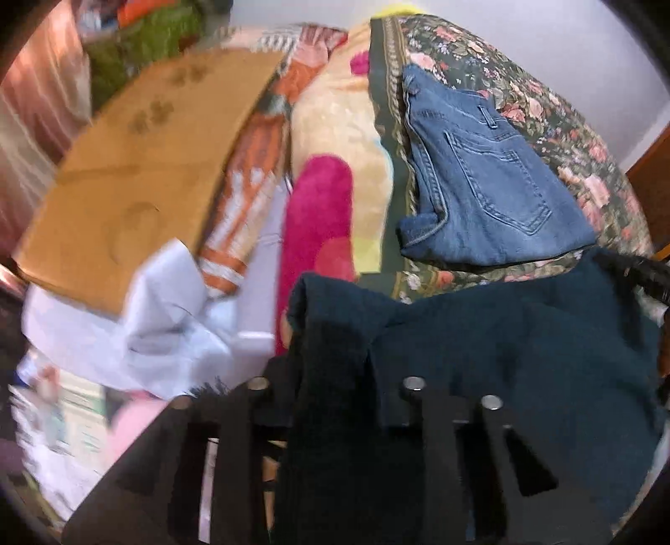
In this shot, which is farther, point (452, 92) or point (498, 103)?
point (498, 103)

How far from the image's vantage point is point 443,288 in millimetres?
180

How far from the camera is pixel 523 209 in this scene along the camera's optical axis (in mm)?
216

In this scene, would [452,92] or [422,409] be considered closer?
[422,409]

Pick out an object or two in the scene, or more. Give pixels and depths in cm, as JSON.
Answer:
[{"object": "brown cardboard box", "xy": [138, 168], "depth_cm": 21.5}]

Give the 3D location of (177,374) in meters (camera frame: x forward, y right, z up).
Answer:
(0.163, -0.125, -0.081)

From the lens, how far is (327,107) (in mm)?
247

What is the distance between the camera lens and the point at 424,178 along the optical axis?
221 mm

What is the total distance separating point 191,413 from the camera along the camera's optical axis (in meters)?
0.06

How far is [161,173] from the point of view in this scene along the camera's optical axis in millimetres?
217

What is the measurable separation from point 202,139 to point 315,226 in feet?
0.66

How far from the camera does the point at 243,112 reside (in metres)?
0.27

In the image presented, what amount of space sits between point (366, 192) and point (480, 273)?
0.12m

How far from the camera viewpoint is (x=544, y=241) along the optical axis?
7.85 inches

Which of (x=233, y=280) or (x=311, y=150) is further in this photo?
(x=233, y=280)

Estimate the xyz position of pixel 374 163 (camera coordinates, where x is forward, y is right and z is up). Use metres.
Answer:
(0.199, 0.032, 0.089)

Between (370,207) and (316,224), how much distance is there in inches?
1.72

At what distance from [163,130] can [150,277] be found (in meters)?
0.23
